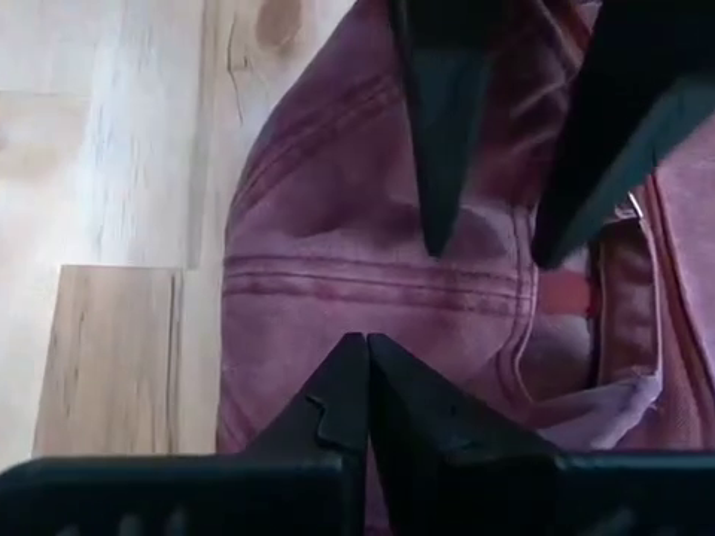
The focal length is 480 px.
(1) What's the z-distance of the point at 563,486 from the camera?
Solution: around 3.6 centimetres
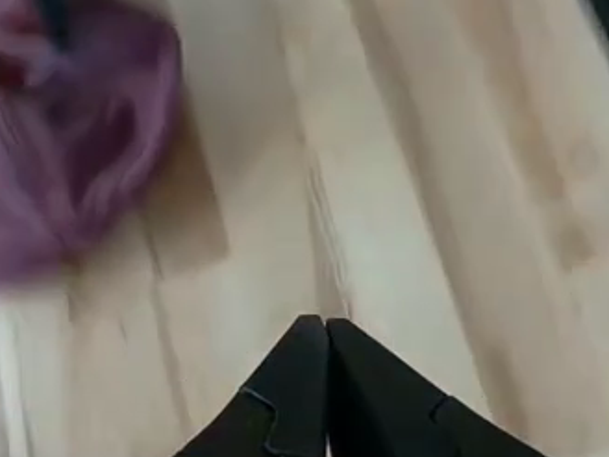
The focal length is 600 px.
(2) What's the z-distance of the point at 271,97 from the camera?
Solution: around 29.3 centimetres
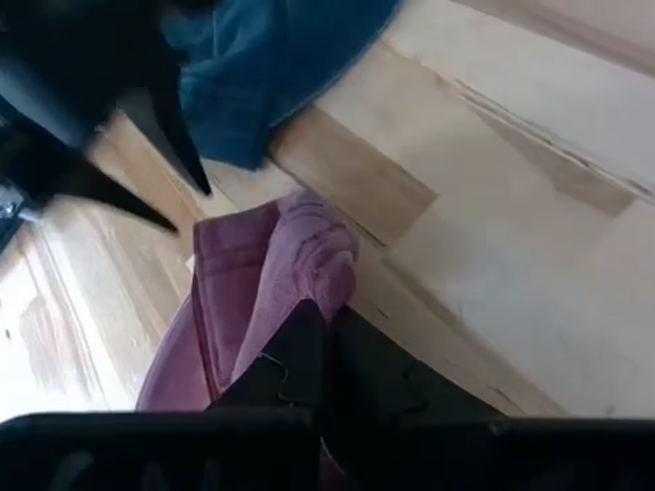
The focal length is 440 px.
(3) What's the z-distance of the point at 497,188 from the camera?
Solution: around 20.8 centimetres
